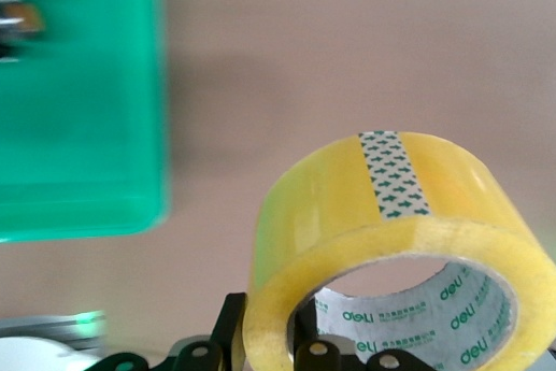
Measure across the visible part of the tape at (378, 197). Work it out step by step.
True span ≈ 9.2 cm
Opposite edges: (252, 263), (550, 262)
Apparent span = √((550 − 252)² + (263 − 262)²) = 298 px
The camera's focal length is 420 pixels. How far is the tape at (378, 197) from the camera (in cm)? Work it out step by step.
Distance from the camera = focal length × true span / apparent span = 420 × 9.2 / 298 = 13.0 cm
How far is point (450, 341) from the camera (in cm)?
17.0
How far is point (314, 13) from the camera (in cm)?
37.6
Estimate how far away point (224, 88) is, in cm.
39.5
